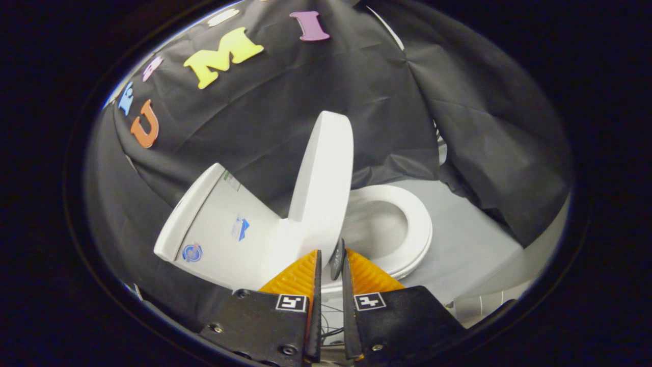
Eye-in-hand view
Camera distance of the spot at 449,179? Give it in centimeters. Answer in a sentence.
Measured from the camera, the spot at 449,179 is 79.0 cm away.
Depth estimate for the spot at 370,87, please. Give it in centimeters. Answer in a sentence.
The spot at 370,87 appears at a camera distance of 70.3 cm.
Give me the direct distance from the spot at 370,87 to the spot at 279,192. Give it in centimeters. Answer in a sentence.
The distance separating the spot at 370,87 and the spot at 279,192 is roughly 94.9 cm.
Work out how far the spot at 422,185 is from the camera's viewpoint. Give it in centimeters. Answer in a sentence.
The distance between the lens and the spot at 422,185 is 88.1 cm.
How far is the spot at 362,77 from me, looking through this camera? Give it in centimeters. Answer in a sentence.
The depth at the spot at 362,77 is 65.6 cm.
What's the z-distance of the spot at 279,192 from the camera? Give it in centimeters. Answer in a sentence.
In camera coordinates, the spot at 279,192 has a depth of 109.7 cm.
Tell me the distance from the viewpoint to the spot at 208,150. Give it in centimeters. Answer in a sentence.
By my estimate, the spot at 208,150 is 71.9 cm from the camera.
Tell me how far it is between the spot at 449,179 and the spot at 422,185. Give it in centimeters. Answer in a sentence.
A straight line from the spot at 449,179 to the spot at 422,185 would be 18.4 cm long.
